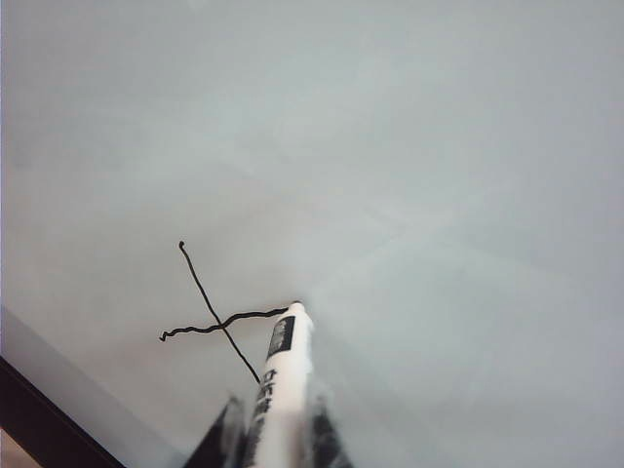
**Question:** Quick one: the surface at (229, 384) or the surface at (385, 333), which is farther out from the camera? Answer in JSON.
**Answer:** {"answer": "surface at (229, 384)"}

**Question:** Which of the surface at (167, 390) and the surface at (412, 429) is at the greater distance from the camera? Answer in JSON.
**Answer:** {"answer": "surface at (167, 390)"}

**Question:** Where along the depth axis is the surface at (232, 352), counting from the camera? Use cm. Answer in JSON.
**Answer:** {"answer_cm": 22.5}

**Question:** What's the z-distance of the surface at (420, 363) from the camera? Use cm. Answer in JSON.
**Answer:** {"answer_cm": 16.9}

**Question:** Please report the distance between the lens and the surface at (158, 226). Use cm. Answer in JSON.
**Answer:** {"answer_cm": 22.4}

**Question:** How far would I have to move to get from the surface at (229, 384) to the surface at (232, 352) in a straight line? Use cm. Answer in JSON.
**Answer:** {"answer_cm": 2.1}

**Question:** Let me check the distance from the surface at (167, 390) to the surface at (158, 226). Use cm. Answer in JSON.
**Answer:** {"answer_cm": 10.6}

